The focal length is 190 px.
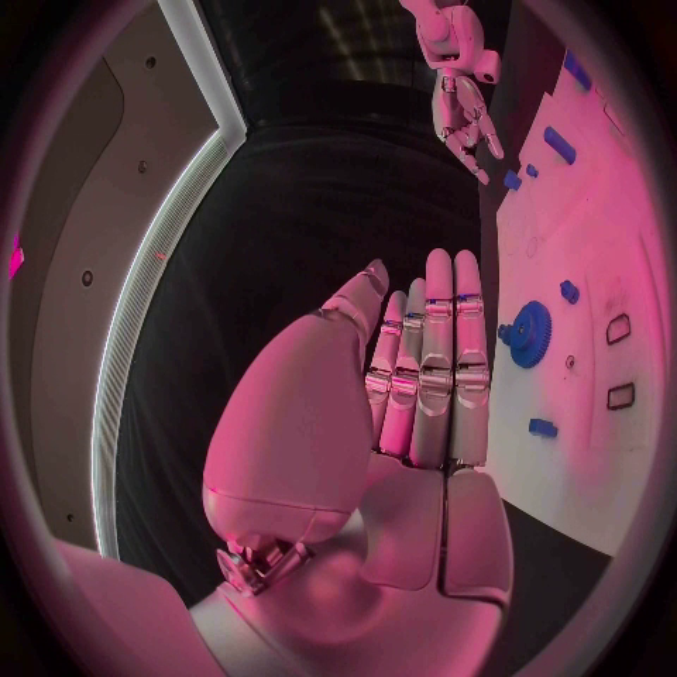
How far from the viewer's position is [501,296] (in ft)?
0.780

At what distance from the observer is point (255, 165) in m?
0.881

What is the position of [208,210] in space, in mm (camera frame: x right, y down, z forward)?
(-777, -605, 867)

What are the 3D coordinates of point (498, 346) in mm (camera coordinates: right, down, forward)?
(219, 7, 216)

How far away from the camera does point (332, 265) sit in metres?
0.681

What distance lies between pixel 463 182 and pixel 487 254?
2.232 feet

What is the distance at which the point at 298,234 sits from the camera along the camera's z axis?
2.384 feet

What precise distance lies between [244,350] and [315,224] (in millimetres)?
481

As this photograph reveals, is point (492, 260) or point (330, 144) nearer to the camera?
point (492, 260)

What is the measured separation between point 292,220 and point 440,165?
749mm

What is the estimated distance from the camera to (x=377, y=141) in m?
0.789

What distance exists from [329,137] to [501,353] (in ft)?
3.744

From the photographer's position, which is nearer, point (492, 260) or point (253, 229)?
point (492, 260)

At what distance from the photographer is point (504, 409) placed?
182 millimetres

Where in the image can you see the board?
(608, 240)

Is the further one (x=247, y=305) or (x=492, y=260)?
(x=247, y=305)

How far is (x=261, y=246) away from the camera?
2.434 feet

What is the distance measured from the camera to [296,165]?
0.820 m
